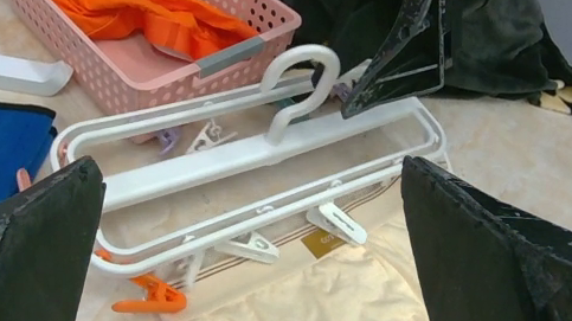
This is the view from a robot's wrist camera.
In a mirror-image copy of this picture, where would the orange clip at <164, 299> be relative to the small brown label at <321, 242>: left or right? Right.
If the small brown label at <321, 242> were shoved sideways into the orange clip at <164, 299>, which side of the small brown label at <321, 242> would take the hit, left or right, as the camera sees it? Left.
